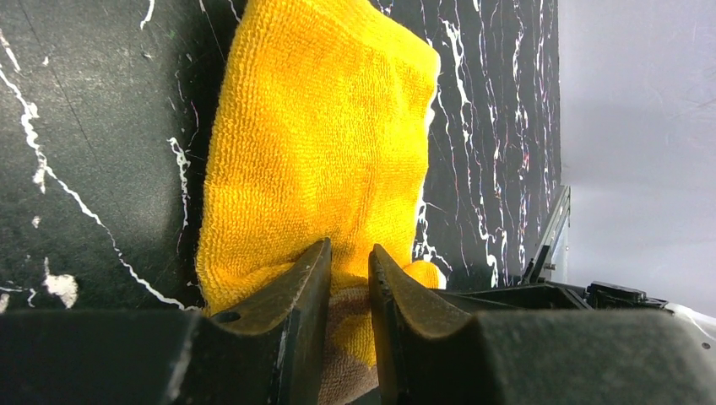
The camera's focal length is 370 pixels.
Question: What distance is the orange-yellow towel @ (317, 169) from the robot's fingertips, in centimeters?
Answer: About 3.7 centimeters.

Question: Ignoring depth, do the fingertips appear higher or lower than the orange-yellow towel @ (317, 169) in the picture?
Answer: Lower.

